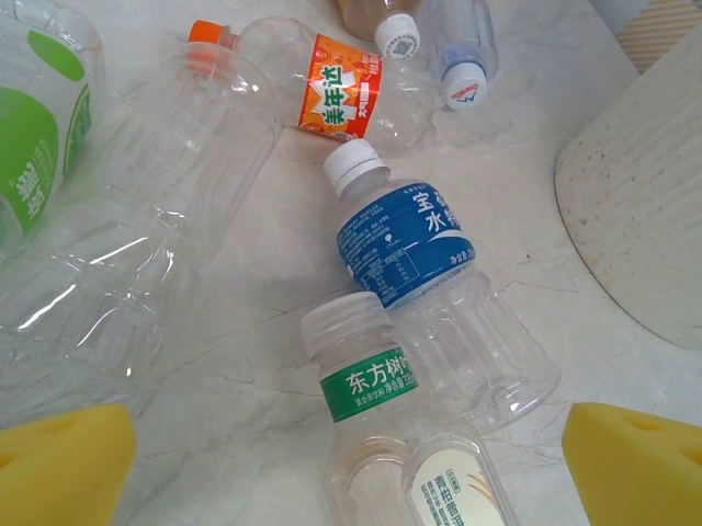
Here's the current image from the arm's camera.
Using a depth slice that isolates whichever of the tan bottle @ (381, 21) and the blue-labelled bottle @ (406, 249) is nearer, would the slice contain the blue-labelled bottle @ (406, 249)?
yes

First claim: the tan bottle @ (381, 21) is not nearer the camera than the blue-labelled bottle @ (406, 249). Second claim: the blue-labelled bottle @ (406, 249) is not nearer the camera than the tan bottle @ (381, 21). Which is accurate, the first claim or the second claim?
the first claim

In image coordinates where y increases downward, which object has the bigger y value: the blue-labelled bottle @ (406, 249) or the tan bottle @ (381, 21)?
the blue-labelled bottle

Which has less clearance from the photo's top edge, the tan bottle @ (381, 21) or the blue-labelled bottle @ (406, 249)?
the tan bottle

